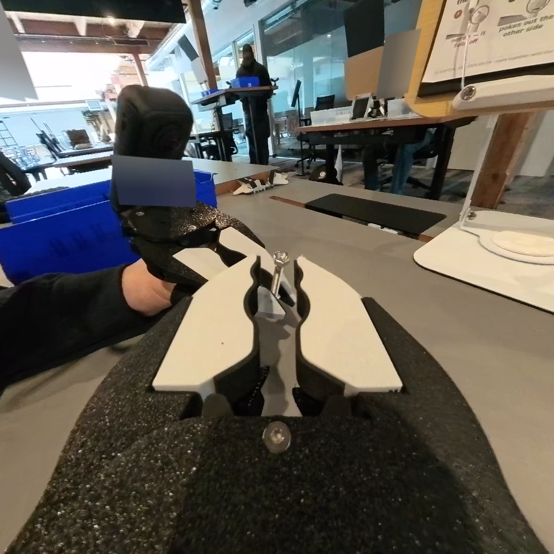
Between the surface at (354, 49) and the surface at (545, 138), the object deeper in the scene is the surface at (545, 138).
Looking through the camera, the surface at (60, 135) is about 4.0 m away.
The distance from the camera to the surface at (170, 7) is 3.8 m.
